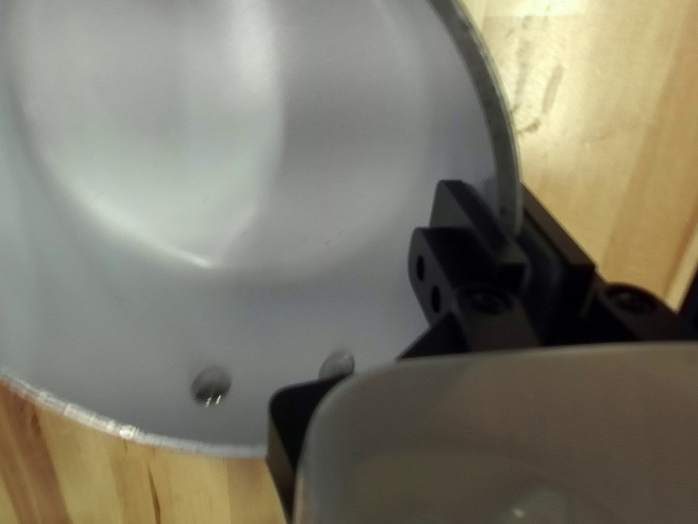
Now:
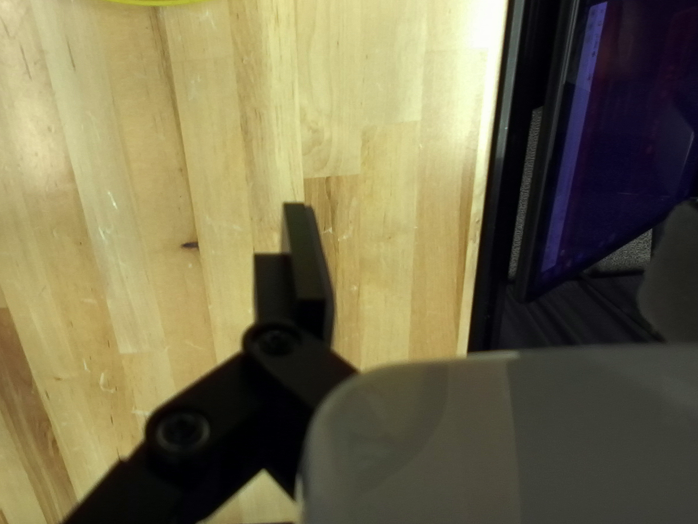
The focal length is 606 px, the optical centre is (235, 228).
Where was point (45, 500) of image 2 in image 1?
[20, 496]
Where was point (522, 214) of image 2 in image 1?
out of view
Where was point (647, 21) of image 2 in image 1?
out of view
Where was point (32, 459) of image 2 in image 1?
[3, 441]
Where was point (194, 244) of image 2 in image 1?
hidden
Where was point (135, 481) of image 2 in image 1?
on the gripper
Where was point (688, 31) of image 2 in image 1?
out of view
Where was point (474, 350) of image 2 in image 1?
[680, 332]
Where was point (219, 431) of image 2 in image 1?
on the gripper
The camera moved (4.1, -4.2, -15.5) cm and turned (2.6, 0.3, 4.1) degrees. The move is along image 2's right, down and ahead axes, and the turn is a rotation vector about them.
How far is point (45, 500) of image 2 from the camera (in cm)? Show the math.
In image 1: (20, 496)
Lens distortion: small
Without the rotation = (20, 496) rotated by (-2.6, -0.3, -4.1) degrees = (33, 545)
Parallax in y = 545 − 500 = 45 px
Pixels from centre = 545 − 228 = 317 px
Depth = (focal length × move down − pixels from centre × move ahead) ÷ parallax = (606 × (-4.2) − 317 × (-15.5)) ÷ 45 = (-2545.2 − (-4913.5)) ÷ 45 = 2368.3 ÷ 45 = 52.6 cm
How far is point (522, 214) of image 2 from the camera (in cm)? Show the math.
In image 1: out of view, so can't triangulate
Depth ≈ 38.8 cm
